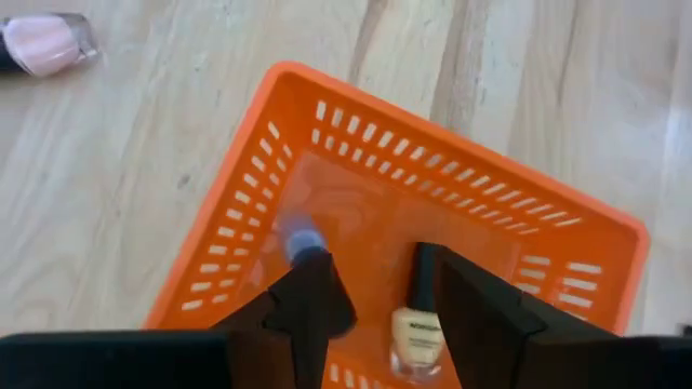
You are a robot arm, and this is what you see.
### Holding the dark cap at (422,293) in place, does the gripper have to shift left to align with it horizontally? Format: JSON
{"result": false}

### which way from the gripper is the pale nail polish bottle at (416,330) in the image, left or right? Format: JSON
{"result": "right"}

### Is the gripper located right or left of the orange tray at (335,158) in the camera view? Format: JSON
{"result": "right"}

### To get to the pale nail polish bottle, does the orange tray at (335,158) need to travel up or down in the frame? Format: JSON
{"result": "down"}

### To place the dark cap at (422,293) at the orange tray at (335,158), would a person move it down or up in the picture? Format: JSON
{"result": "up"}

